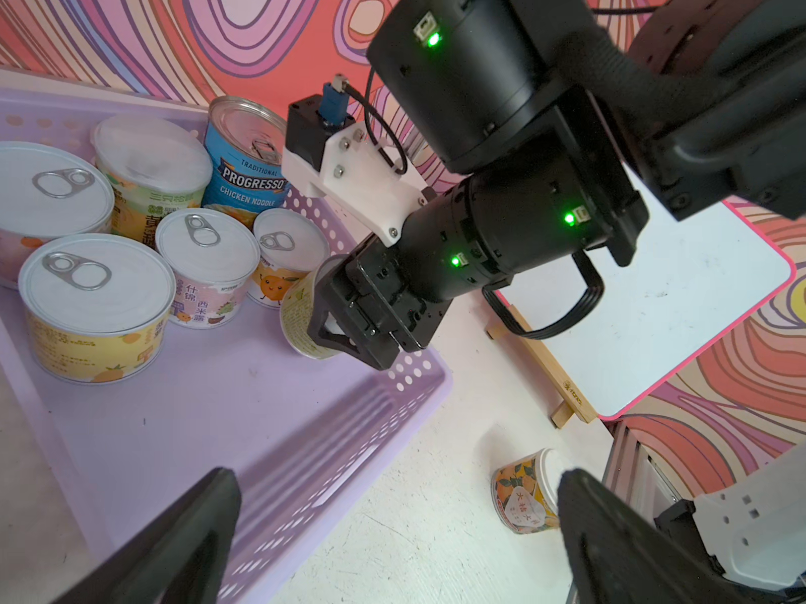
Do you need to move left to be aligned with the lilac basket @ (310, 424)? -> Yes.
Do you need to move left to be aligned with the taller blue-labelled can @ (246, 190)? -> Yes.
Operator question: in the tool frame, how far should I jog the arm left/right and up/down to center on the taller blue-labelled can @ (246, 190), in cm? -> 13.5 left, 3.1 up
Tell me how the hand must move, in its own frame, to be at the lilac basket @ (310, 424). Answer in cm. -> 7.7 left, 14.2 down, 15.6 forward
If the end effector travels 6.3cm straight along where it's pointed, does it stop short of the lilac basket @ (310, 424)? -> Yes.
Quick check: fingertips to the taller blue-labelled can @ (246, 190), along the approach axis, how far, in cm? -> 24.8
